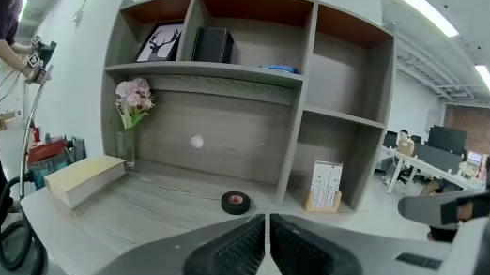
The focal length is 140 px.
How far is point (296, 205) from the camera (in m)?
0.397
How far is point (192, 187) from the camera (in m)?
0.393
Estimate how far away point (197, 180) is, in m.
0.431
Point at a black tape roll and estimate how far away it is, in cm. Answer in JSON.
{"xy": [236, 202], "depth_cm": 34.1}
